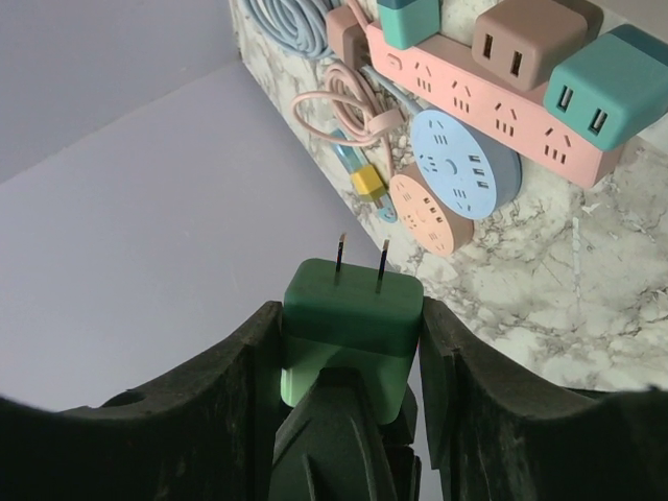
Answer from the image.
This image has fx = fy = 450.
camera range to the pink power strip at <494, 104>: 30 centimetres
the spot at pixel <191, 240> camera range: 82 centimetres
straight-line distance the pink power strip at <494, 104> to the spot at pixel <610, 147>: 13 centimetres
